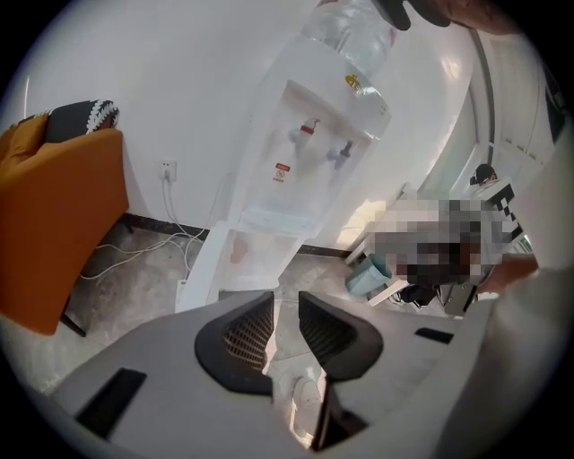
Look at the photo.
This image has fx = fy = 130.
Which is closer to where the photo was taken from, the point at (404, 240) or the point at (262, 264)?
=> The point at (404, 240).
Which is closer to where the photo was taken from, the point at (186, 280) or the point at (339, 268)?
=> The point at (186, 280).
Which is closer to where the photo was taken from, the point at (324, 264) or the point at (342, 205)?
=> The point at (342, 205).
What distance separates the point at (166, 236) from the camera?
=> 607 millimeters.
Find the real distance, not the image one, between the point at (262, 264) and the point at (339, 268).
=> 710 millimeters.
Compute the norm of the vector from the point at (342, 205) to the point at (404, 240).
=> 703 millimeters.
